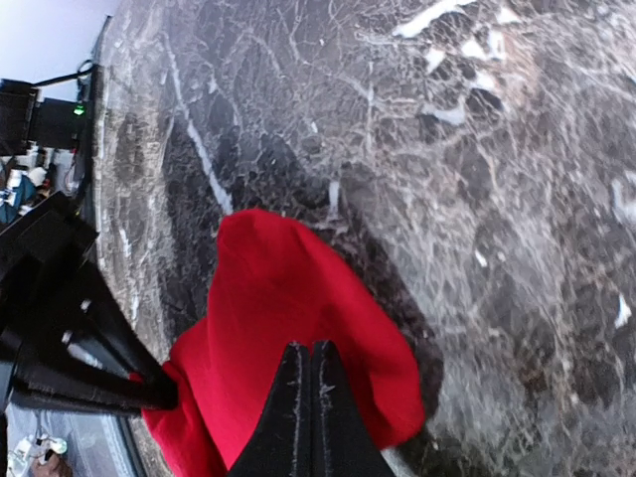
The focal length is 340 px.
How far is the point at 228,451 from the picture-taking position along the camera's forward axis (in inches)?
4.76

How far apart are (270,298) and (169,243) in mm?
90

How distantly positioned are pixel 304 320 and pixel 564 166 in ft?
0.267

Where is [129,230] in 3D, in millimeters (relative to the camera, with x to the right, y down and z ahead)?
(-125, -7, 217)

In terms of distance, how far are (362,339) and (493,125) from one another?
0.063 m

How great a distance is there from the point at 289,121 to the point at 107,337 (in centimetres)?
13.1

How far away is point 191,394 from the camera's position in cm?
14.5

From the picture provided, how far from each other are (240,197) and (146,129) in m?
0.127

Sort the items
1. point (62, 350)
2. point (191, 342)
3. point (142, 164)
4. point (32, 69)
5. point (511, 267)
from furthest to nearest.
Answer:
point (32, 69) > point (142, 164) > point (191, 342) > point (62, 350) > point (511, 267)

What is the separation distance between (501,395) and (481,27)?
9.1 cm

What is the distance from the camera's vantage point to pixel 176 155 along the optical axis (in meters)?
0.169

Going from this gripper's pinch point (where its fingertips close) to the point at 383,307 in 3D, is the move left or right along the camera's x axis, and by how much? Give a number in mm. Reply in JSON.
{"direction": "right", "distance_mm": 19}

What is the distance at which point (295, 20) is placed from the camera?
0.112 m

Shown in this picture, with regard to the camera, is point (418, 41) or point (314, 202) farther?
point (314, 202)

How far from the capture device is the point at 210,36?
15.5cm

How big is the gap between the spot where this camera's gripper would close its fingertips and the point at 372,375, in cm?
1.7

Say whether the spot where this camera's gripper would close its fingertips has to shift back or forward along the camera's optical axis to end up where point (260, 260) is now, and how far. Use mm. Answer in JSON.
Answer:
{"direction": "forward", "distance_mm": 32}

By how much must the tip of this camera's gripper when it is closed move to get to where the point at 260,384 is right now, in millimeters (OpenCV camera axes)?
(-17, 20, 29)

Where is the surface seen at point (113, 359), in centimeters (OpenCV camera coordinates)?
(-9.8, 6.0, 14.5)

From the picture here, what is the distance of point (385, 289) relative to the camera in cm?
8.7

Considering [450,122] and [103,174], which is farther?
[103,174]

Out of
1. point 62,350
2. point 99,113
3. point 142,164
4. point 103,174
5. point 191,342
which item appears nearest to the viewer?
point 62,350

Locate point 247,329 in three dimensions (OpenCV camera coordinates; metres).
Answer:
(-0.020, 0.030, 0.112)

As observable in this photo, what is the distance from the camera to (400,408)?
0.259ft

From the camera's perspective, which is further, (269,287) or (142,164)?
(142,164)

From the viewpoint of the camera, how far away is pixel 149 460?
0.214 meters

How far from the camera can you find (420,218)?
0.267 ft
